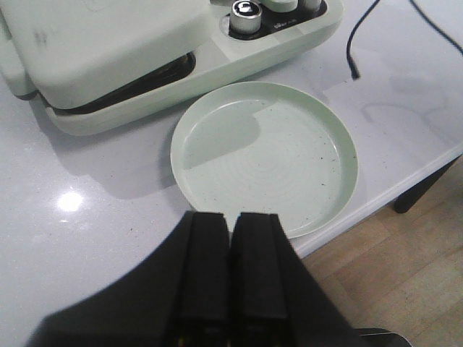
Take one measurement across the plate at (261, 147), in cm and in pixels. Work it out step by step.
True size ≈ 18.3 cm
Edges: (171, 145), (357, 170)
Apparent size = √((357 - 171)² + (170 - 145)²) = 188 px
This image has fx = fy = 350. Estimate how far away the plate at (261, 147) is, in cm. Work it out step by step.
Distance from the camera = focal length × true size / apparent size = 350 × 18.3 / 188 = 34.1 cm
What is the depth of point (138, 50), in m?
0.292
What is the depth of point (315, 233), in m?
0.324
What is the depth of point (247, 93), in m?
0.400
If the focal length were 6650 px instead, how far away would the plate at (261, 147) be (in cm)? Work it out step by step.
Distance from the camera = focal length × true size / apparent size = 6650 × 18.3 / 188 = 647.3 cm
